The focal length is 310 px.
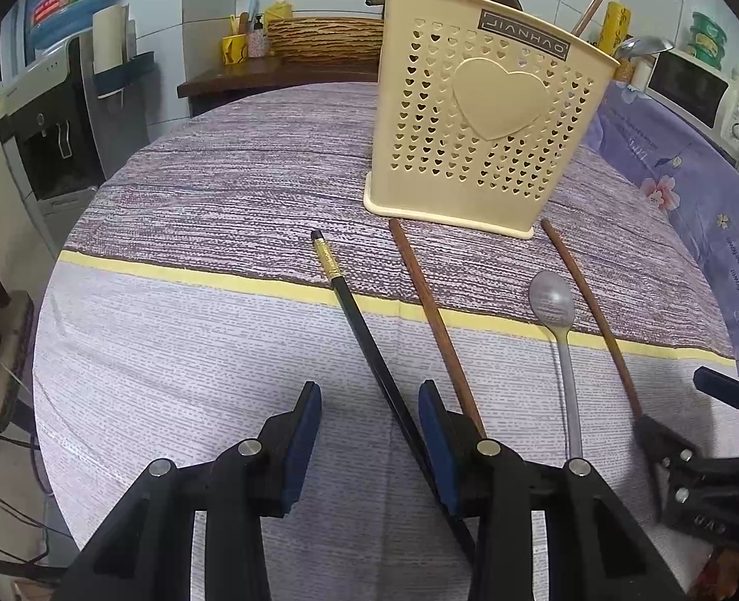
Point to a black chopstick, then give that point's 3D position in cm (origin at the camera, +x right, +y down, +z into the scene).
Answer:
(365, 335), at (-0.2, 1.6, 14.7)

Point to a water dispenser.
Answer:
(49,136)

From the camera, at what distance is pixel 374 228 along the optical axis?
200mm

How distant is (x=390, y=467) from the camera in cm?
11.1

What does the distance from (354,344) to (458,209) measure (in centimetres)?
12.4

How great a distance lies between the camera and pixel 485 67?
0.122 meters

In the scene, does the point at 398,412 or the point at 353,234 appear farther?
the point at 353,234

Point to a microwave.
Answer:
(695,90)

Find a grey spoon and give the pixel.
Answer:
(556, 320)

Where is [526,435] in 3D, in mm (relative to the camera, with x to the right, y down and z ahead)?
(73, 62, 123)

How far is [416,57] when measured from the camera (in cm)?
12.6

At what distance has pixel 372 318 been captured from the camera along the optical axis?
0.513 feet

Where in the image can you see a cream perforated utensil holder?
[482,121]

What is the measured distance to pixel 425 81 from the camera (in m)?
0.136

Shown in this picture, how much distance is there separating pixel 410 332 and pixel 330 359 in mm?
42

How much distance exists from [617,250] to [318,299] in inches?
11.28

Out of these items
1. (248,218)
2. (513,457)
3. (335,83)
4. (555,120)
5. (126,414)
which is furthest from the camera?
(335,83)

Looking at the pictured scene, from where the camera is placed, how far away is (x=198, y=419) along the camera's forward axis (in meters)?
0.113

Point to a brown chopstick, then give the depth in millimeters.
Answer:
(431, 320), 156 millimeters

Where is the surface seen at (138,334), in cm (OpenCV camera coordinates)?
(-12.4, 1.7, 13.4)

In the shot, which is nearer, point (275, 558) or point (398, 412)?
point (275, 558)

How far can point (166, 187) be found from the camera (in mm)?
215

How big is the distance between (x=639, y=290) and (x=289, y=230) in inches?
11.63
